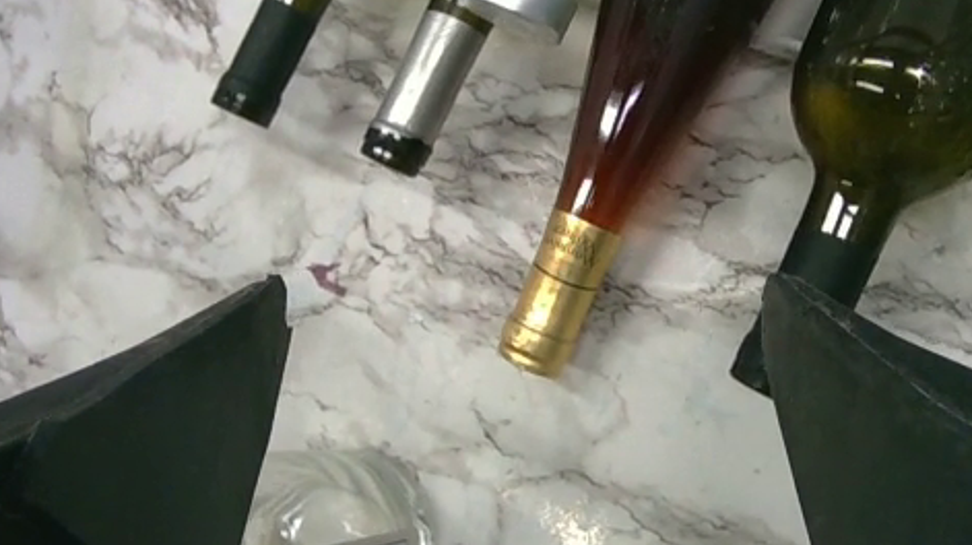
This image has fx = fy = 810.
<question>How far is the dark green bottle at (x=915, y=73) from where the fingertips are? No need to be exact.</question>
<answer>about 7 inches</answer>
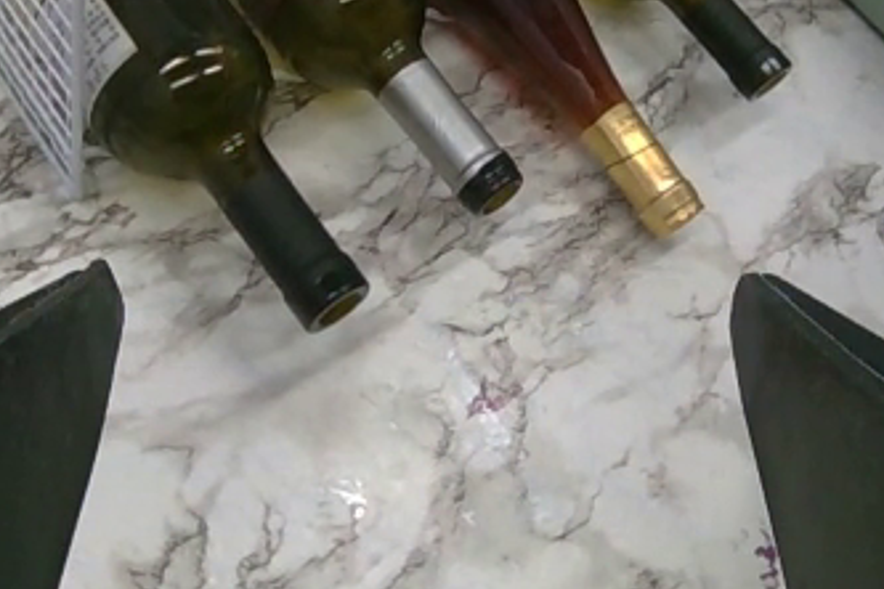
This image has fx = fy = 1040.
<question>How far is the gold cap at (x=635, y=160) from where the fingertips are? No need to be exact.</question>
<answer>about 14 inches</answer>
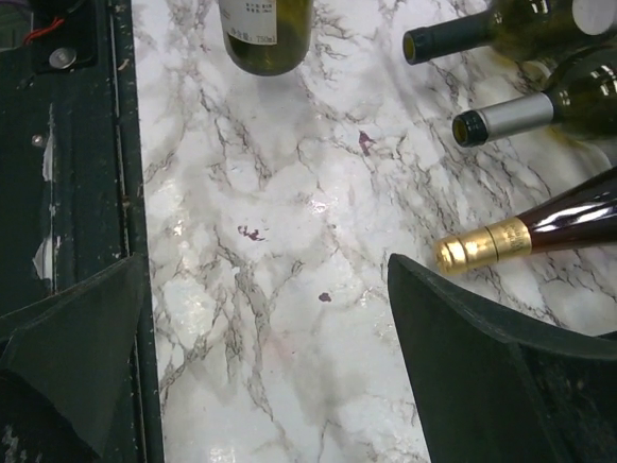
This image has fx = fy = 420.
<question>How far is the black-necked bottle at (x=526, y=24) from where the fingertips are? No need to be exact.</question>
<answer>about 13 inches</answer>
